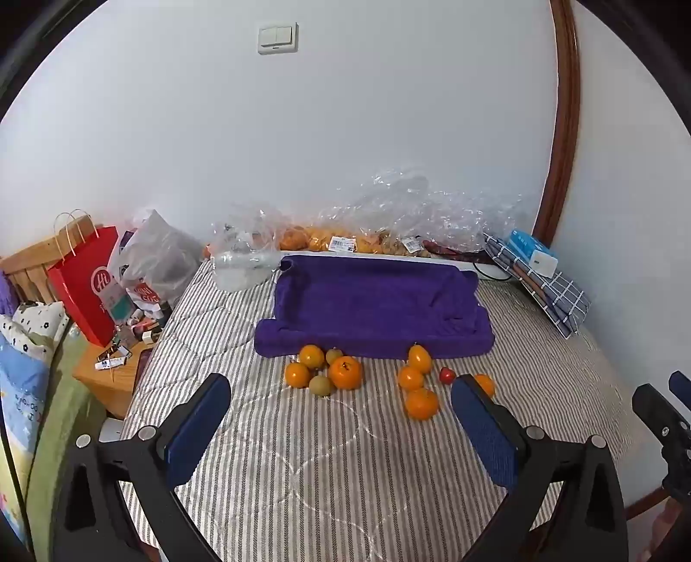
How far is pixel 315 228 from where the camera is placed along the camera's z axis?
61.3cm

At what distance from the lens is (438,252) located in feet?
2.024

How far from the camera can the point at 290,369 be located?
1.060ft

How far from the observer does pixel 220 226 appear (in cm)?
48.4

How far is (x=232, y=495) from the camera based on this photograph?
0.675 ft

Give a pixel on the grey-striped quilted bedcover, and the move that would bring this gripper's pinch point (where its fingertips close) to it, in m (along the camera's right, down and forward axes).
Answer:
(302, 476), offset (-0.041, 0.153, 0.105)

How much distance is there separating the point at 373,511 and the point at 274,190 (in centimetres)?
64.5

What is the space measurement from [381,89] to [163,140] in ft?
1.791

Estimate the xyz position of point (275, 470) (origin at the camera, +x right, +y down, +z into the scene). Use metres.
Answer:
(-0.072, 0.184, 0.237)

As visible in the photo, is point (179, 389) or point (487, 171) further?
point (487, 171)

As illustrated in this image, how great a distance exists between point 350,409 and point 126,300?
72.9 cm

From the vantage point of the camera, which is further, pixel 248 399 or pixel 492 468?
pixel 248 399

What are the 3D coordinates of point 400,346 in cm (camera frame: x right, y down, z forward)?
(8.2, 6.4, 35.9)

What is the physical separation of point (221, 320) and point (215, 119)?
46.8cm

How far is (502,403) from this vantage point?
30.5cm

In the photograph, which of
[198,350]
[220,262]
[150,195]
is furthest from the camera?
[150,195]

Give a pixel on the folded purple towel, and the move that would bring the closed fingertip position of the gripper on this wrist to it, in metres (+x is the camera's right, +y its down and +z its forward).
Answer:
(372, 303), offset (0.053, -0.029, 0.327)

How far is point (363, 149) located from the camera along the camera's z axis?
1.791 feet

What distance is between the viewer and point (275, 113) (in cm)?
47.8
